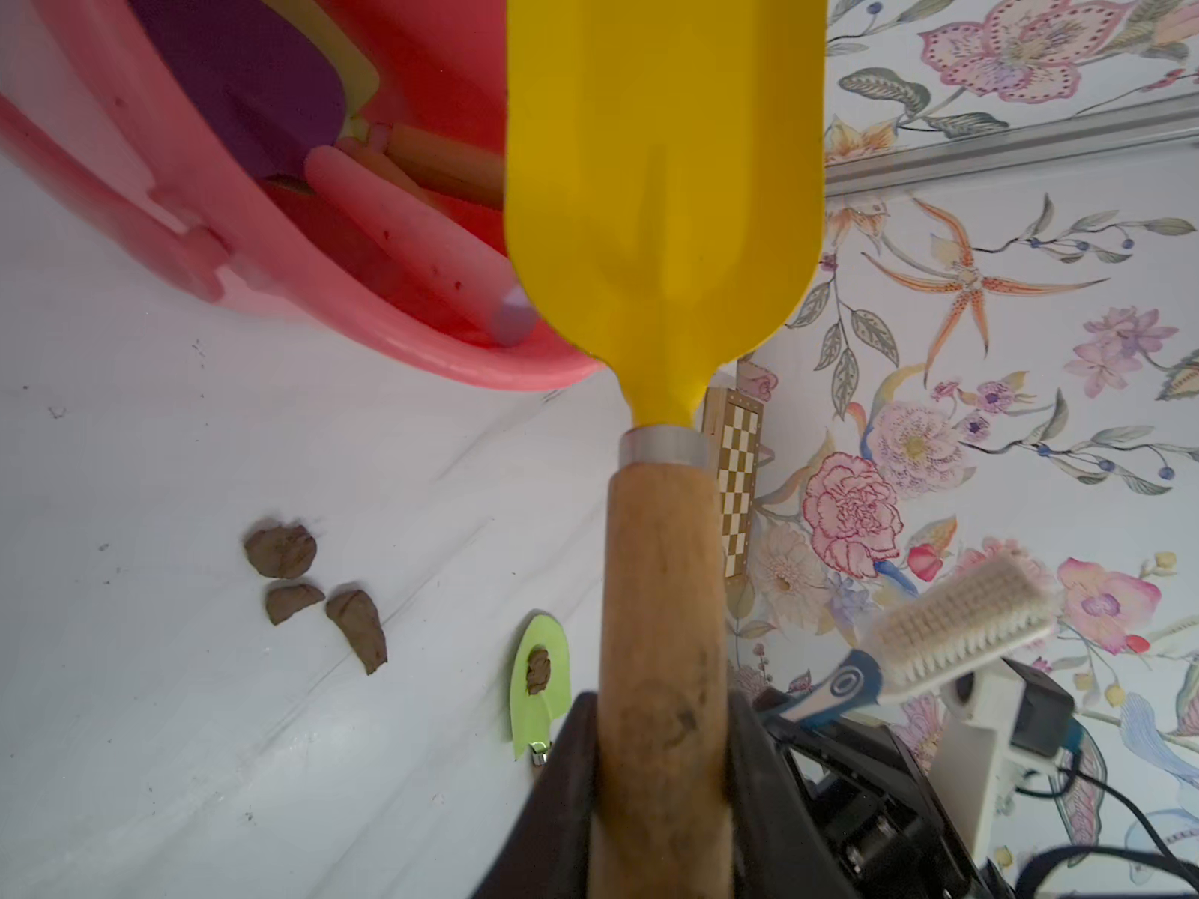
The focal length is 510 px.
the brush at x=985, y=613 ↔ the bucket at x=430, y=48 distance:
375mm
